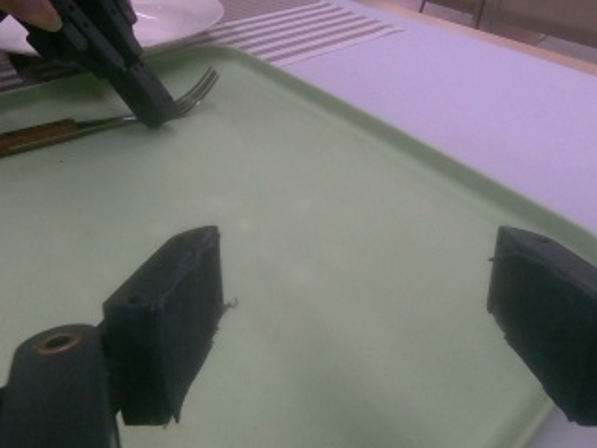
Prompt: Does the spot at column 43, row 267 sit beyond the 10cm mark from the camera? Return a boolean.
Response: true

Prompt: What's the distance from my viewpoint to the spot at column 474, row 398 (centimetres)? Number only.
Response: 14.8

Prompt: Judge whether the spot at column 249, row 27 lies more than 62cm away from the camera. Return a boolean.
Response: false

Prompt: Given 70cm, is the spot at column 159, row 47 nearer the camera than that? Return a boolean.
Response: true

